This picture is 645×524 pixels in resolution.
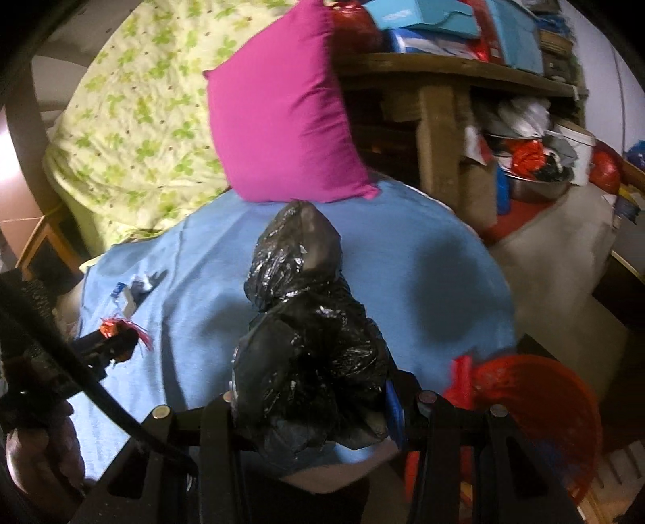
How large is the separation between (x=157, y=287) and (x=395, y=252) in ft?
1.489

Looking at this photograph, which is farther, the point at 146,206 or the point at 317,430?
the point at 146,206

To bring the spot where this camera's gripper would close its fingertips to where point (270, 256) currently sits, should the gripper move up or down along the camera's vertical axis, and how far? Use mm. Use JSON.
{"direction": "up", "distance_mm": 48}

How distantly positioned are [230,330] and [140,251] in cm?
64.4

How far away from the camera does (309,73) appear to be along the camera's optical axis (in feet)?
0.802

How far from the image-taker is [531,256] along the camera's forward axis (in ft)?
2.210

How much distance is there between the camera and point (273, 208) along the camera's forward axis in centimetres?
46.7

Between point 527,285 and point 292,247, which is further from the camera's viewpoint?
point 527,285

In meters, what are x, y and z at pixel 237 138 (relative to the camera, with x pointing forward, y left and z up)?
(0.386, 0.168, 0.276)

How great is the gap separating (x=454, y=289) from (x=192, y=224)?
2.181 feet

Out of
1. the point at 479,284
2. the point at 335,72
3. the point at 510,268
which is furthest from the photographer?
the point at 510,268

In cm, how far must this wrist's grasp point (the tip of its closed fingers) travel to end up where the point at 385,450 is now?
17.8

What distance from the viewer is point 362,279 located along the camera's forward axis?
275 millimetres

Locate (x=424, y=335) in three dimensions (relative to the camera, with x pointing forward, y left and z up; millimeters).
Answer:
(222, -94, -49)

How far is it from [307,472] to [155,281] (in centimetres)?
47.1

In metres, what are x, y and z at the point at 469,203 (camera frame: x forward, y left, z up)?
(0.681, -0.466, 0.264)

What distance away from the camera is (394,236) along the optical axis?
1.017 feet

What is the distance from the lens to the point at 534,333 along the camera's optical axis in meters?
0.508

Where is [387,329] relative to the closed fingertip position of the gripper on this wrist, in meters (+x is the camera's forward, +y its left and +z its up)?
(0.101, -0.057, -0.006)

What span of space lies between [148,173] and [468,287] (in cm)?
115.9

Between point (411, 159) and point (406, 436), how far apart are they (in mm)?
789

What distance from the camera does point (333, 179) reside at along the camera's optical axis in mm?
369

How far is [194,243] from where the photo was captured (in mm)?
494

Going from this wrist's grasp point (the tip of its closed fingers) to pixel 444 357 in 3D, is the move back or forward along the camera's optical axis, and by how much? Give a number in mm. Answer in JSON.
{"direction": "forward", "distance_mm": 84}

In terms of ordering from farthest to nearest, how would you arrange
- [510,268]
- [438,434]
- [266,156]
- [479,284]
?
[510,268] → [266,156] → [479,284] → [438,434]

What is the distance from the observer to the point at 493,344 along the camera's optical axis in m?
0.233

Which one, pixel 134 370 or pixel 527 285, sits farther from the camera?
pixel 527 285
